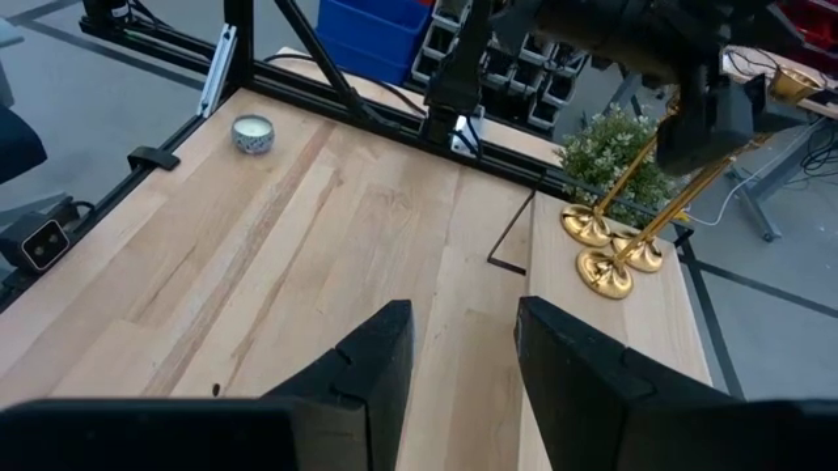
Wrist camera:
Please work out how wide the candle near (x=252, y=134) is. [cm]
6.0 centimeters.
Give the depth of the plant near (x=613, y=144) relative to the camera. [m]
0.608 meters.
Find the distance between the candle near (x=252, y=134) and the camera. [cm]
63.7 centimeters.
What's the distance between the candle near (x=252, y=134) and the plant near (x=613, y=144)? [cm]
53.3 centimeters.
